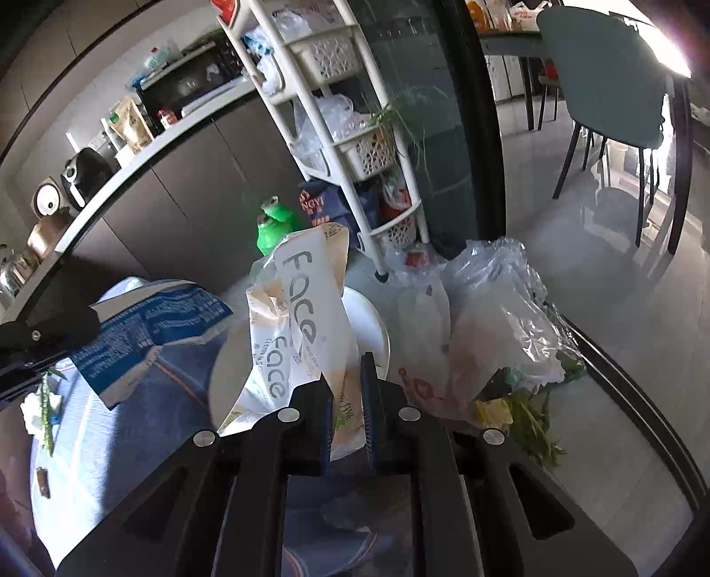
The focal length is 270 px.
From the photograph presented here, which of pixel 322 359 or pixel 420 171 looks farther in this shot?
pixel 420 171

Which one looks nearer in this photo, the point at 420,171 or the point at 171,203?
the point at 420,171

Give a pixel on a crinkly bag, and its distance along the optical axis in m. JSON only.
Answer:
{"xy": [301, 337], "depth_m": 0.116}

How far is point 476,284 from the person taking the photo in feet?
2.027

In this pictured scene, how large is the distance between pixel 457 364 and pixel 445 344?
6.3 centimetres

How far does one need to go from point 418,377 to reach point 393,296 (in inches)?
13.74

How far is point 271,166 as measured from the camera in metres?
0.983

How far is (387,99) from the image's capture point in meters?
0.561

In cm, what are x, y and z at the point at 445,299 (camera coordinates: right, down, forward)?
(22.9, 0.3, 61.2)

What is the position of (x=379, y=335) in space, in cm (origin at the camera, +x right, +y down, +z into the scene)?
(2.6, 3.0, 22.1)

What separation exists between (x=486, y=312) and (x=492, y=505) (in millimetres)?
514

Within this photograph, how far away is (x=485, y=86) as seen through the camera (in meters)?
0.369

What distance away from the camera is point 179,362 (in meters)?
0.237

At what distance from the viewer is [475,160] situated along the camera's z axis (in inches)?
19.96

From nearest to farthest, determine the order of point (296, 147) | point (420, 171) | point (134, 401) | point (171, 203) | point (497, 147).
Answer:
point (134, 401)
point (497, 147)
point (420, 171)
point (296, 147)
point (171, 203)

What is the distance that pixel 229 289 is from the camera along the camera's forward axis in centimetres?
119.0

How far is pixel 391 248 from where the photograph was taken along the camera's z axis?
0.826m

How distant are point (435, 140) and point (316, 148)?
33.2 centimetres
